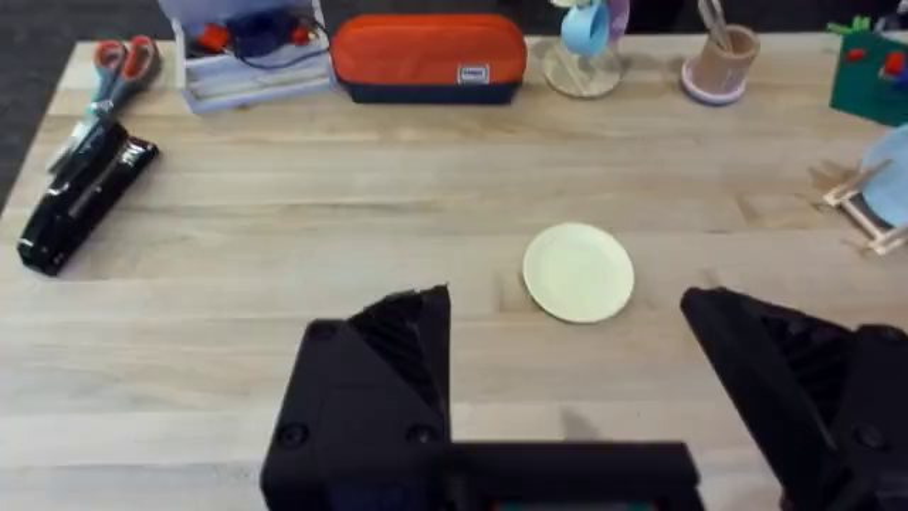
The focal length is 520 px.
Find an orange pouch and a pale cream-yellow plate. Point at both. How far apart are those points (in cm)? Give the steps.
Orange pouch: pixel (424, 57), depth ≈ 60.5 cm
Pale cream-yellow plate: pixel (580, 273), depth ≈ 54.3 cm
Gap across the image ≈ 30.1 cm
Depth gap = 60.5 − 54.3 = 6.2 cm
Distance = √(gap across the image² + depth gap²) = √(30.1² + 6.2²) = 30.7 cm
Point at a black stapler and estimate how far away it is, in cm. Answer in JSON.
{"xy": [78, 199], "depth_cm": 55.0}
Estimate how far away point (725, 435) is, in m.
0.475
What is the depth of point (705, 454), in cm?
46.7
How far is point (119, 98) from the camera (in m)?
0.643
